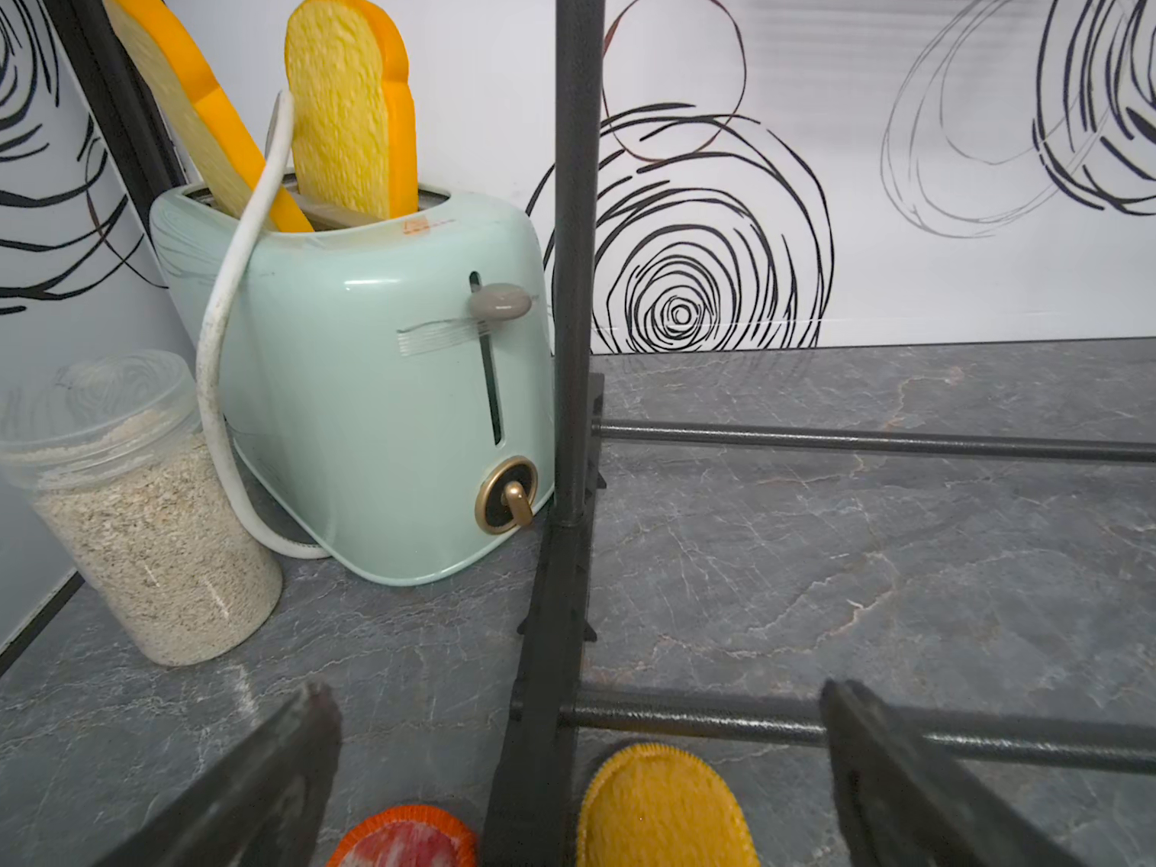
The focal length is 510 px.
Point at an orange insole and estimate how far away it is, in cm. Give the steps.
Location: (664, 809)
Endpoints: (581, 804), (739, 804)
Span in the image = 739 - 581 = 158 px
Actual span ≈ 5.7 cm
Distance = focal length * actual span / span in the image = 510 * 5.7 / 158 = 18.4 cm
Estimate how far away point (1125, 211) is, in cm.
49.6
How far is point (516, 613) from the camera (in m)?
0.258
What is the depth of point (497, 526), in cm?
25.8
